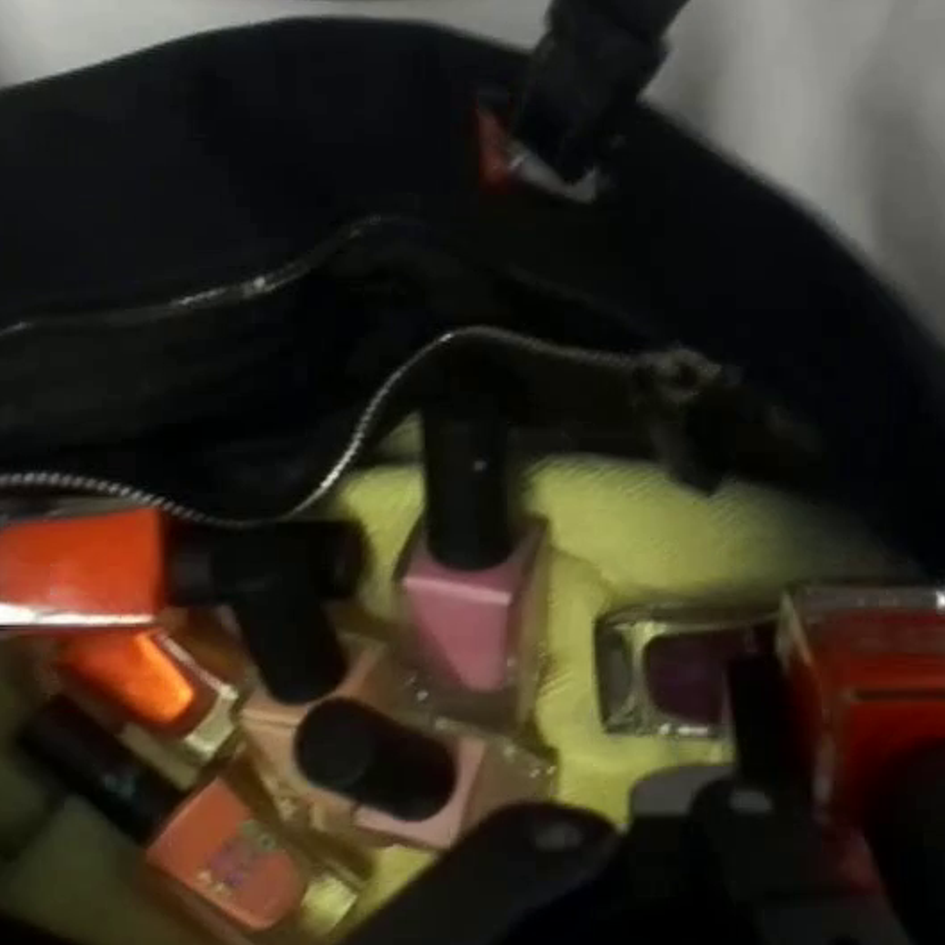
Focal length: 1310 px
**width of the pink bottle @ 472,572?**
2.9 centimeters

